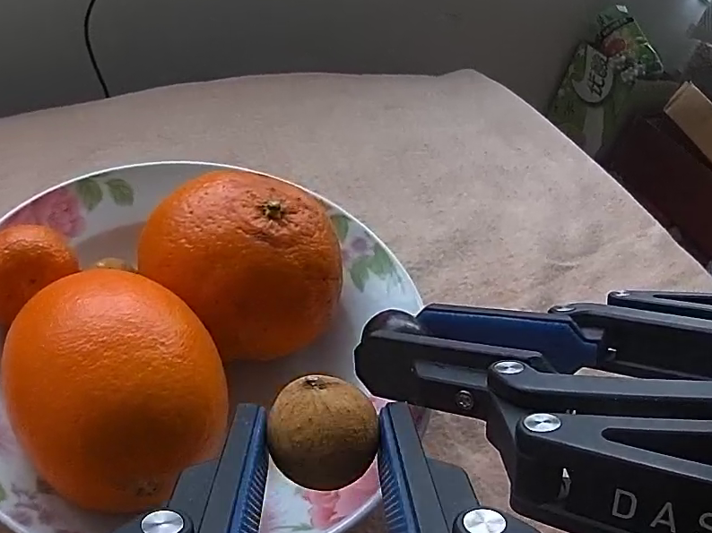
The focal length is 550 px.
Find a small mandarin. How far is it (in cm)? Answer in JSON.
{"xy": [25, 270], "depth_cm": 16.3}
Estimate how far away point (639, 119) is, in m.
0.718
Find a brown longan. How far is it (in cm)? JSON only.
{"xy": [323, 431], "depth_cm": 10.9}
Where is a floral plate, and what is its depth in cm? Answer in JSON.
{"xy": [388, 265], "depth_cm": 22.1}
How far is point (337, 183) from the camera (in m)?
0.308
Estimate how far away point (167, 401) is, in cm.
12.7
